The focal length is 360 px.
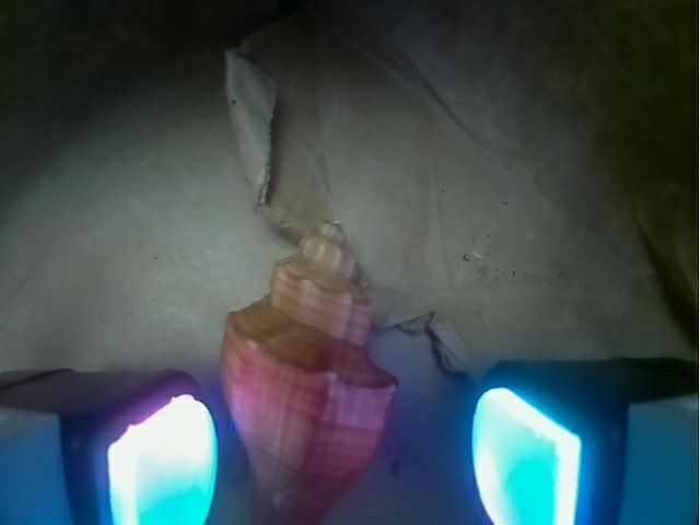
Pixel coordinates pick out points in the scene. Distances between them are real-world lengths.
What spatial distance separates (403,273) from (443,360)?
2.2cm

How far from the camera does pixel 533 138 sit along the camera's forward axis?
0.295 ft

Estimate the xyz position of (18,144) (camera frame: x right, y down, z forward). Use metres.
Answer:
(-0.070, -0.027, 0.073)

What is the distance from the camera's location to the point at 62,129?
0.076 metres

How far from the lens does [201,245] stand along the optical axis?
3.19 inches

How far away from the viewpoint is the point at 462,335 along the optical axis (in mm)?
85

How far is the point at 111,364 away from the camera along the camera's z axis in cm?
7.5

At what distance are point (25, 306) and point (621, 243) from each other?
5.68 inches

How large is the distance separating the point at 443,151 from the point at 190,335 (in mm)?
75

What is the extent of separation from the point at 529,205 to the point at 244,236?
0.237ft

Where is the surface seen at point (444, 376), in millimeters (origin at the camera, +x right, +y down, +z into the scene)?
(26, 25, 83)

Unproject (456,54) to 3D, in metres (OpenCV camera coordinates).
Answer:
(0.031, -0.053, 0.086)

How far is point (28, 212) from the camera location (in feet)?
0.243

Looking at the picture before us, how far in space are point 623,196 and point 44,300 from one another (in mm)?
142

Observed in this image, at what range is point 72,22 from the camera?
0.071 m

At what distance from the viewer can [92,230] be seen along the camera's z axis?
7.7cm

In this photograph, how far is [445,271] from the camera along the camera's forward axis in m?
0.087

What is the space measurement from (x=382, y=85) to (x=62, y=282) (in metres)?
0.087
